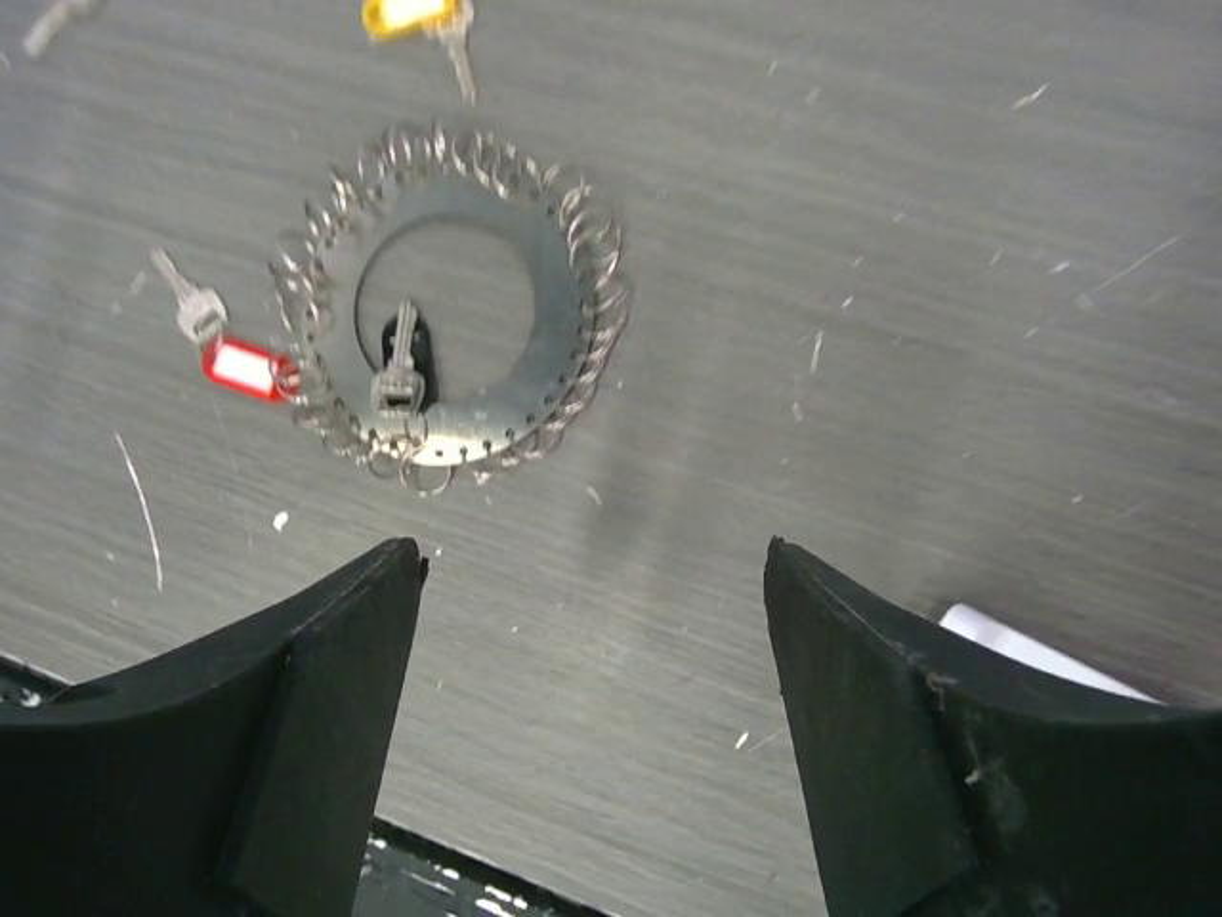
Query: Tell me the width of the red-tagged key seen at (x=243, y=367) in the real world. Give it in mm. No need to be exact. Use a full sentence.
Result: For the red-tagged key seen at (x=243, y=367), the width is 22 mm.
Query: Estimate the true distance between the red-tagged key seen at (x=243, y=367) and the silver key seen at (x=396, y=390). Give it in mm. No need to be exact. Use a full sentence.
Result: The vector from the red-tagged key seen at (x=243, y=367) to the silver key seen at (x=396, y=390) has a length of 77 mm.
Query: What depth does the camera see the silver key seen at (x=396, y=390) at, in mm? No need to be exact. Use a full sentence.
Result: In this image, the depth of the silver key seen at (x=396, y=390) is roughly 343 mm.
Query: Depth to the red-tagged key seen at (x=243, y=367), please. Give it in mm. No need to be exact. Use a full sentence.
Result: Looking through the camera, the red-tagged key seen at (x=243, y=367) is about 353 mm away.
